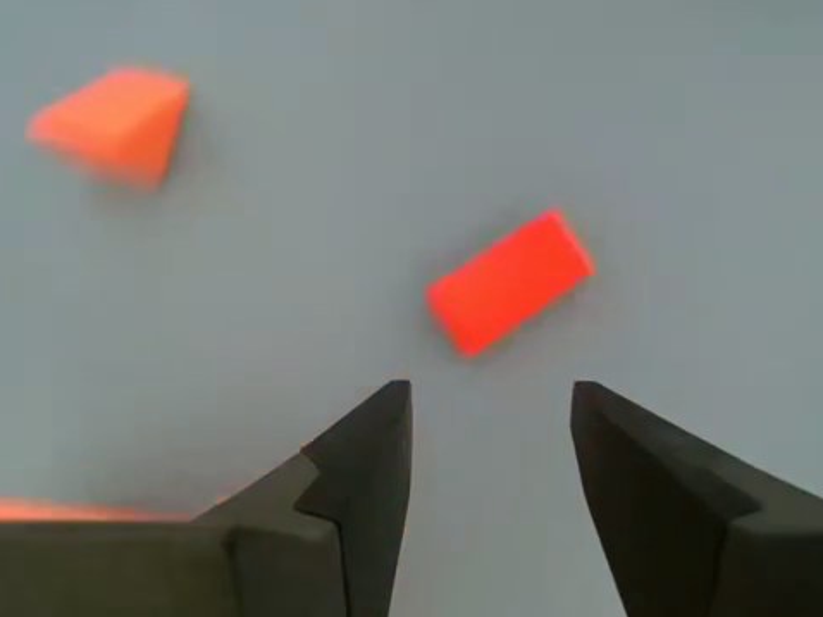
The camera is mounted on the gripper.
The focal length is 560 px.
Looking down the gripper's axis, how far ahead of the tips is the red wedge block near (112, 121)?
0.103 m
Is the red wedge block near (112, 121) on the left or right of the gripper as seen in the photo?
left
